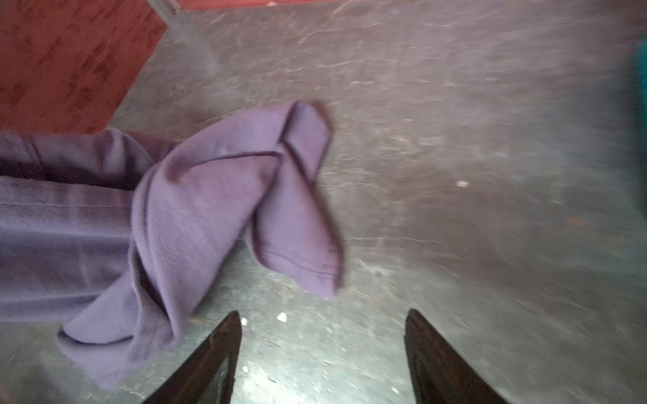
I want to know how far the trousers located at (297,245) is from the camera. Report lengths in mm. 254 mm
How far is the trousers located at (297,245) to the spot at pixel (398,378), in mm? 151 mm
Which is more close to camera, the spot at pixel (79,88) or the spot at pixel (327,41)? The spot at pixel (327,41)
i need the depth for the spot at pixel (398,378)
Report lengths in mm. 208 mm
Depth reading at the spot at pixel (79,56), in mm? 457 mm
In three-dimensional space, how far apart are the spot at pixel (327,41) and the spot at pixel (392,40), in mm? 105 mm
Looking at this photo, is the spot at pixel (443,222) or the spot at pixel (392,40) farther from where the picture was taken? The spot at pixel (392,40)
